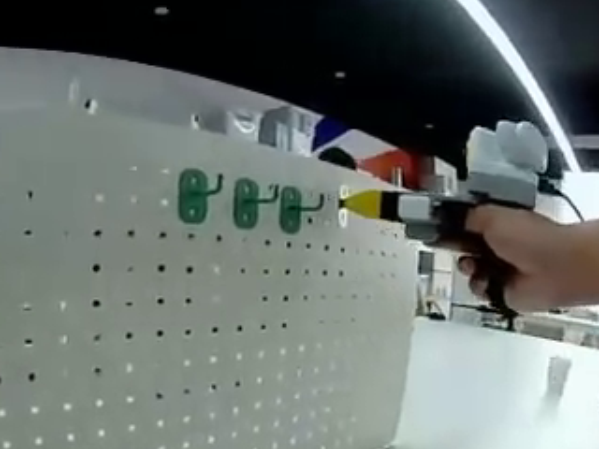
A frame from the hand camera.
Operator: How far back from pixel (19, 416) is pixel (317, 326) along the optical axis?
Robot: 20.0 centimetres.
Operator: Is pixel (186, 85) less than 400 centimetres from the camera?
Robot: Yes.
Operator: Compared with pixel (58, 414), is pixel (508, 232) closer to the camera?
Robot: No.
Operator: Give me the direct distance from pixel (489, 156) to pixel (58, 414).
Robot: 39.8 centimetres.
Operator: Please compute the straight-line distance between pixel (240, 115) and pixel (317, 326).
Robot: 256.9 centimetres.
Operator: Does pixel (489, 156) fall at a range of less than 70 centimetres from the camera?
Robot: Yes.
